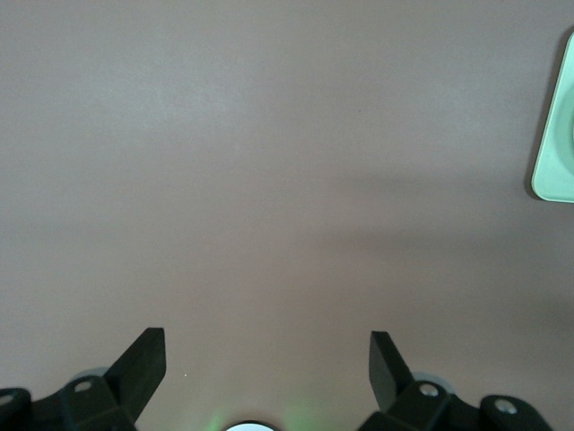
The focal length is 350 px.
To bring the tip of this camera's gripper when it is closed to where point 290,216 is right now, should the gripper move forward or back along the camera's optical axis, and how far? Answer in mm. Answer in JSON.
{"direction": "forward", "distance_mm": 413}

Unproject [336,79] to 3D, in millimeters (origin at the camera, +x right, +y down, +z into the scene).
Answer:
(72, -213, 528)

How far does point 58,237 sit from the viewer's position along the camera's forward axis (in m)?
0.590

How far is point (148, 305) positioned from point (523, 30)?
746mm

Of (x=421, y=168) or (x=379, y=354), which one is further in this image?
(x=421, y=168)

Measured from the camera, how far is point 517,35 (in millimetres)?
511

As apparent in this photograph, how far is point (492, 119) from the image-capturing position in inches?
21.23

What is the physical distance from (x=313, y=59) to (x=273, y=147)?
0.144 meters

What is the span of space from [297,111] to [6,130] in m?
0.463

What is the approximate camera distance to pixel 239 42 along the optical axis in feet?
1.695

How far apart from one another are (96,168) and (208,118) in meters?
0.203

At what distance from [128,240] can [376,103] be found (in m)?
0.464

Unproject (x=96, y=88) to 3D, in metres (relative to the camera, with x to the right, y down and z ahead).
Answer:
(-0.299, -0.202, 0.533)

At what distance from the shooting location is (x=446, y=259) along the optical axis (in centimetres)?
59.3

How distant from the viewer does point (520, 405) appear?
0.095 m

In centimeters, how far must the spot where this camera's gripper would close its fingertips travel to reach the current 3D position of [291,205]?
41.8

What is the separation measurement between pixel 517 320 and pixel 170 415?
26.49 inches

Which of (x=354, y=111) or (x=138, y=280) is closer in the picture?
(x=354, y=111)

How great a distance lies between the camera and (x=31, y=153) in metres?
0.557

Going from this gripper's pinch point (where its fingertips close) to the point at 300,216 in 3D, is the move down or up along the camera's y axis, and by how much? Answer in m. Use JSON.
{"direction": "up", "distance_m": 0.066}

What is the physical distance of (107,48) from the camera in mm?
520

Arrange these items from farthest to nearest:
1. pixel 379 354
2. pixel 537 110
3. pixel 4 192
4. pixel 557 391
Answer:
pixel 557 391 > pixel 4 192 > pixel 537 110 > pixel 379 354

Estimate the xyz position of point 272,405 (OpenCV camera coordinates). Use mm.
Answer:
(-34, 357, 664)

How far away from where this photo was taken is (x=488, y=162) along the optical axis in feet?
1.820

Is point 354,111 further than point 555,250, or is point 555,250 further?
point 555,250

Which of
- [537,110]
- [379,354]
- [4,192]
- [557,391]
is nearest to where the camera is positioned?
[379,354]

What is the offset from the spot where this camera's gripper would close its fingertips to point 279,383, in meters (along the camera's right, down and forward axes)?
(-0.009, 0.248, 0.488)
